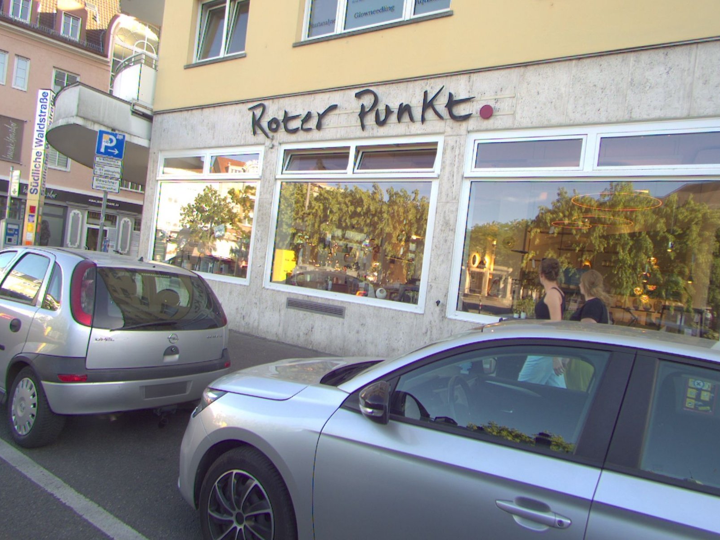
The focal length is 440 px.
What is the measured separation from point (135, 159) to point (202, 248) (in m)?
4.09

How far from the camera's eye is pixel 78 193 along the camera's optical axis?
80.2 feet

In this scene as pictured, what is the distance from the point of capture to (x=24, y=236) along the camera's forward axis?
1580 centimetres

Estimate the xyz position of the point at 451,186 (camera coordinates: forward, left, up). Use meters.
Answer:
(6.46, -1.33, 1.16)

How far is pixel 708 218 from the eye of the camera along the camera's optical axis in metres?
8.28

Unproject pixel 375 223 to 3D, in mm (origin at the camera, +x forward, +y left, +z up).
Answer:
(22033, -748, 2222)

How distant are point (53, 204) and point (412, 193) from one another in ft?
68.5

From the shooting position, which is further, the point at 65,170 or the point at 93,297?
the point at 65,170

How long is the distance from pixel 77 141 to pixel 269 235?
6.06m

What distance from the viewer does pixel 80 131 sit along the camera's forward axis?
9.71 meters

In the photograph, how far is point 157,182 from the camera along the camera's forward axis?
402 inches

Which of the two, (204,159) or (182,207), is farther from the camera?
(182,207)

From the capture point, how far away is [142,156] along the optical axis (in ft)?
37.2

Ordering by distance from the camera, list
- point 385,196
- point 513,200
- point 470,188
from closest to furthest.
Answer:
point 470,188
point 513,200
point 385,196

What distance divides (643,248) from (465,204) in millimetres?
12455

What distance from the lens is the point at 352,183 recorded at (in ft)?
24.9

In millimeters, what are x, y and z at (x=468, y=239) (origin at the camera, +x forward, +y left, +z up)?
(6575, -1607, 432)

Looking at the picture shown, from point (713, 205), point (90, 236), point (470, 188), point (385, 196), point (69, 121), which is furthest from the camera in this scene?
point (90, 236)

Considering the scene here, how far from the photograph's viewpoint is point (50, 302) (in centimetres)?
347

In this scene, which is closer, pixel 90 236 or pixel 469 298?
pixel 469 298

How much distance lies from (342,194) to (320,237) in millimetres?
5208

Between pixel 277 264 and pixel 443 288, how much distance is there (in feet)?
11.5

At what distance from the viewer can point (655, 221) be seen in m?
12.0
